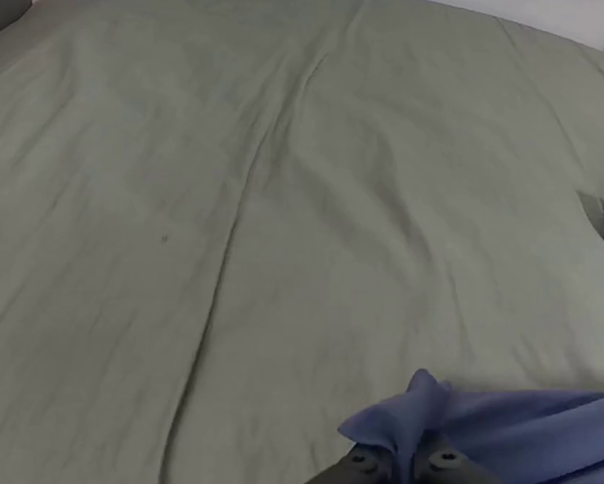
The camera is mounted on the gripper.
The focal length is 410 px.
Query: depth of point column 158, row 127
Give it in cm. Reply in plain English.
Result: The estimated depth of point column 158, row 127 from the camera is 30.0cm.
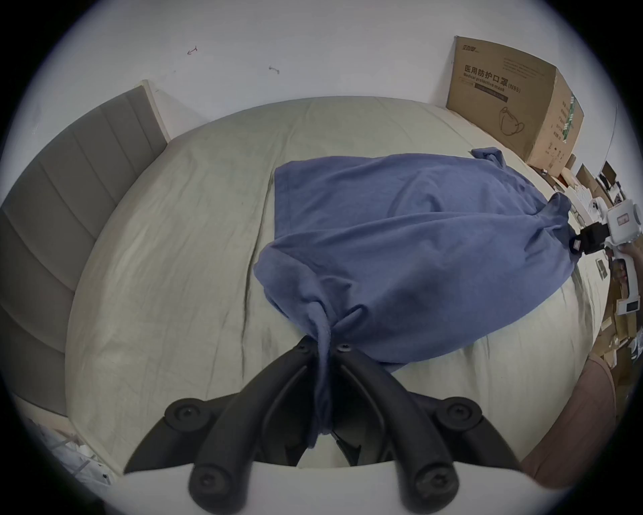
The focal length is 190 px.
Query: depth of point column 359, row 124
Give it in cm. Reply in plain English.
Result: The estimated depth of point column 359, row 124 from the camera is 39.6cm.
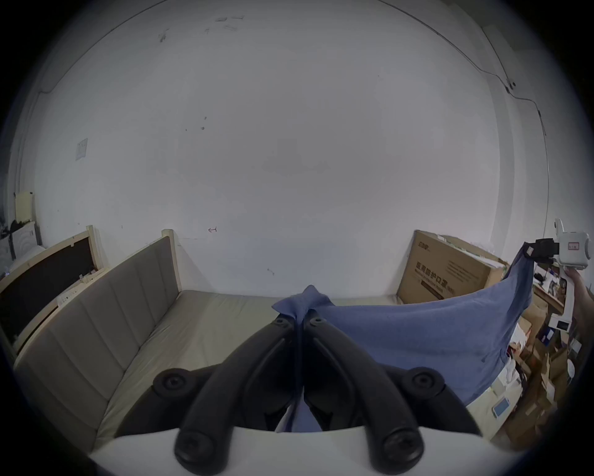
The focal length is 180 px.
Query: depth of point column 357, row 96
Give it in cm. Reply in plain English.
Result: The estimated depth of point column 357, row 96 from the camera is 73.1cm.
